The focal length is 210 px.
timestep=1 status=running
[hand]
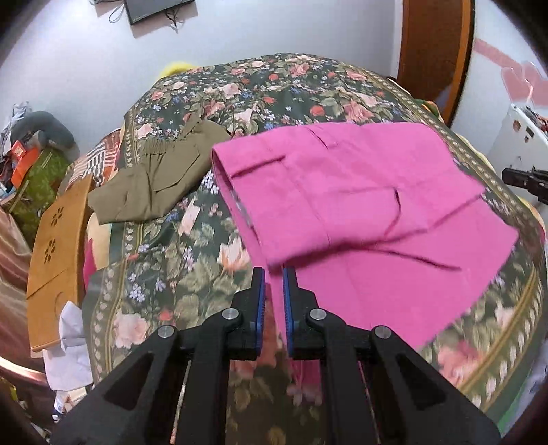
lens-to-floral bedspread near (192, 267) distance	17.6cm
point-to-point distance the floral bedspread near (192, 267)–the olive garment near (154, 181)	28.4cm
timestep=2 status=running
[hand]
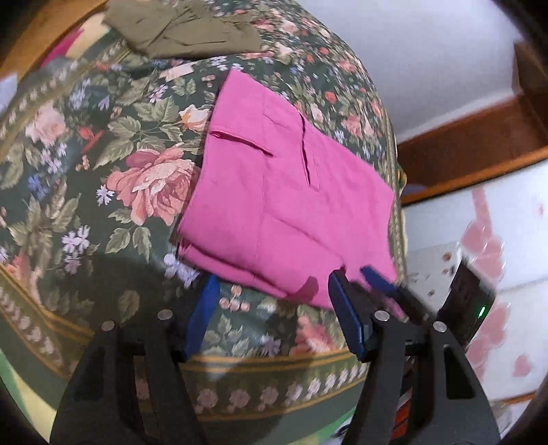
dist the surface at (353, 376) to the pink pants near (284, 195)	16.3cm
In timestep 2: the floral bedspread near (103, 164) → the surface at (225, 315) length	12.2cm
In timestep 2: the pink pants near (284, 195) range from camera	14.8cm
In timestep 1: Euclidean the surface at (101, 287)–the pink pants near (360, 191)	34.3cm
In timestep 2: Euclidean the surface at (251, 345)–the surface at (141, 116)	17.9cm
